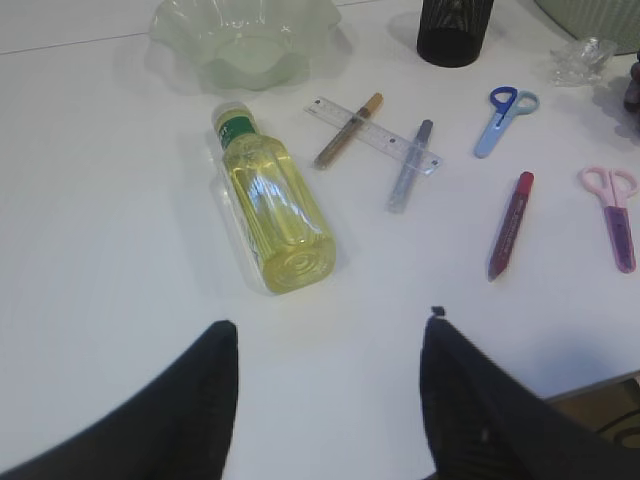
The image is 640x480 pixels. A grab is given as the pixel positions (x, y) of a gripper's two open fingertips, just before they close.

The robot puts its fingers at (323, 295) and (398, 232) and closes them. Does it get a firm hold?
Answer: No

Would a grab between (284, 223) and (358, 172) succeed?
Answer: No

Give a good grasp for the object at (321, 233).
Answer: [[217, 195], [302, 170]]

